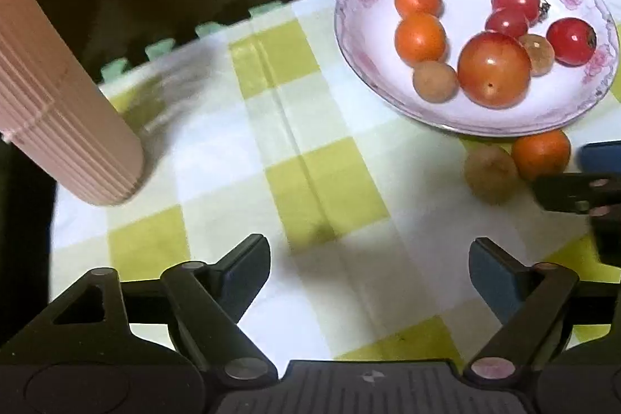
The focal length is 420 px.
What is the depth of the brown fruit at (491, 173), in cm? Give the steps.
Physical size ≈ 2.7 cm
Endpoints: (469, 188), (513, 159)
Apparent size = sqrt((513 - 469)^2 + (188 - 159)^2) = 53 px
Distance from the camera = focal length * physical size / apparent size = 420 * 2.7 / 53 = 21.4 cm
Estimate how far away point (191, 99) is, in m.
0.275
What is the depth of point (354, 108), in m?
0.262
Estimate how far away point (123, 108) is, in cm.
27.7
